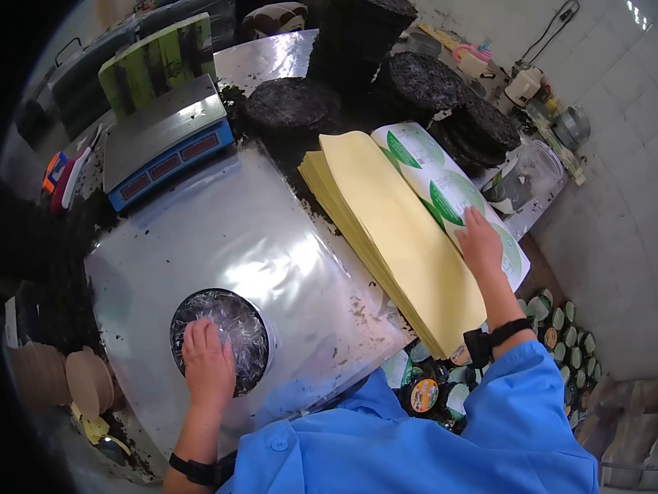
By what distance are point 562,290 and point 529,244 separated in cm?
42.1

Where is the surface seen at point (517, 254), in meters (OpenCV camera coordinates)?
(0.441, 0.018, 0.475)

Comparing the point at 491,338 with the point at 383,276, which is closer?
the point at 491,338

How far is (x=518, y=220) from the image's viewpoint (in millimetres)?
563

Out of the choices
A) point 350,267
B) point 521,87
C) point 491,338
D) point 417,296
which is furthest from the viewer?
point 521,87

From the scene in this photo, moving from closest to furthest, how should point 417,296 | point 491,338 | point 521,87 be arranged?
point 491,338 < point 417,296 < point 521,87

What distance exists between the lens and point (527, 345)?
0.851 ft

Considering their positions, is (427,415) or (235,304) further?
(427,415)

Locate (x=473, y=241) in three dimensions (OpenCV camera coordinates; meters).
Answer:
(0.248, -0.010, 0.385)

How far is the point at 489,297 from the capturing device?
34.9 cm

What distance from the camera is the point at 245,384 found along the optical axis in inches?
13.72

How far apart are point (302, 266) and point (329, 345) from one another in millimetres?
153

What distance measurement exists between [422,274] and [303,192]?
294mm

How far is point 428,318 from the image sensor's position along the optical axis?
426 mm

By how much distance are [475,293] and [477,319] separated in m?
0.05

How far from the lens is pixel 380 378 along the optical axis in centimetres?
48.4

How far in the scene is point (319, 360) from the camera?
0.42 meters

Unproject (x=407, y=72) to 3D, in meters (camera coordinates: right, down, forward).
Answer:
(0.170, -0.425, 0.485)

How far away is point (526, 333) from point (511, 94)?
3.844ft

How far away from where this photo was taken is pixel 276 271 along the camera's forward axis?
468 mm

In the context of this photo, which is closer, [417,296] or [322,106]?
[417,296]

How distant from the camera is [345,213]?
46.3cm

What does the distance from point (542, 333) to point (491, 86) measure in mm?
1404
